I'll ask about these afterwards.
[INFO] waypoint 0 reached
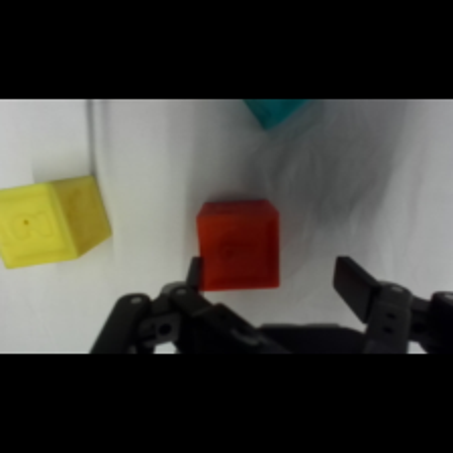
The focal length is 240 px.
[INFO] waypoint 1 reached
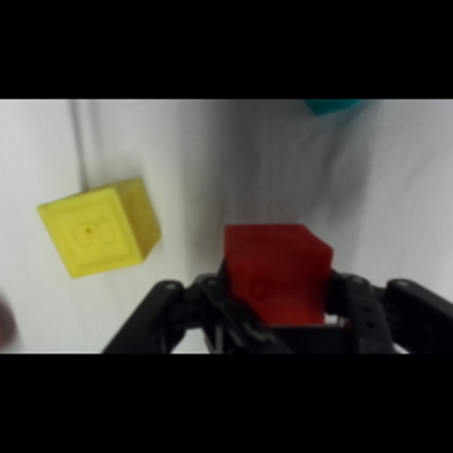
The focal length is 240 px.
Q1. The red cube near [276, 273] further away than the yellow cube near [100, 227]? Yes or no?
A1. No

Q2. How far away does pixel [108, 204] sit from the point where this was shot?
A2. 16 cm

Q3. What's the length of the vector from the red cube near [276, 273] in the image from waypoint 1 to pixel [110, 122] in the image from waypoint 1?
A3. 17 cm

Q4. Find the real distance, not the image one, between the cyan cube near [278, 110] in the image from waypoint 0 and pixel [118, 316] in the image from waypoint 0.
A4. 13 cm

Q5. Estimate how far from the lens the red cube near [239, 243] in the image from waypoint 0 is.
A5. 17 cm

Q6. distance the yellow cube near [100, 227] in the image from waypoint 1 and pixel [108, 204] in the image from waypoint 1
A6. 2 cm

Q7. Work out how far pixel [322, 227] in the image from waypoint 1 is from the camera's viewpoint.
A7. 22 cm

